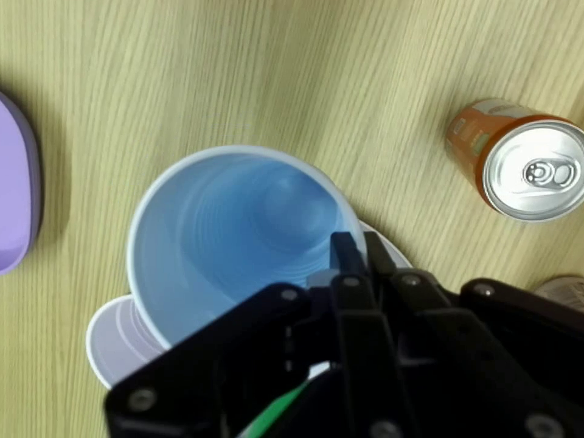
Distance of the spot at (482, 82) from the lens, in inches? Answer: Looks like 12.5 inches.
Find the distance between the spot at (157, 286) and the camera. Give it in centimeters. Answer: I'd estimate 18.2 centimeters.
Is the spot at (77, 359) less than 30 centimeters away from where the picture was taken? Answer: No
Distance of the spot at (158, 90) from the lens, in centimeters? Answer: Maybe 35.2 centimeters.
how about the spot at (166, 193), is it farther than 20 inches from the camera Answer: No
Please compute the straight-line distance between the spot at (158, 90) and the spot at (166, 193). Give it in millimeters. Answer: ~204 millimeters
